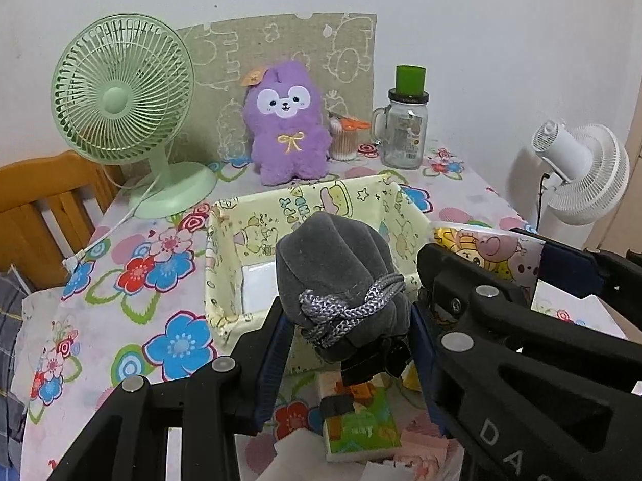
[request] To make the dark grey drawstring pouch as far from the camera as the green lid, which way would the dark grey drawstring pouch need to move, away from the camera or toward the camera?
[reply] away from the camera
[request] If the robot grabbed at the view's centre and missed the green fan, which way should the next attempt move, right or left?
[reply] left
[request] If a visual-servo error is the green fan's pixel position minus the green lid's, does the x part of that error point left or right?
[reply] left
[request] Does `assert z(the dark grey drawstring pouch) <= z(the green lid)` pass, with z the distance along the camera's optical axis?
[reply] yes
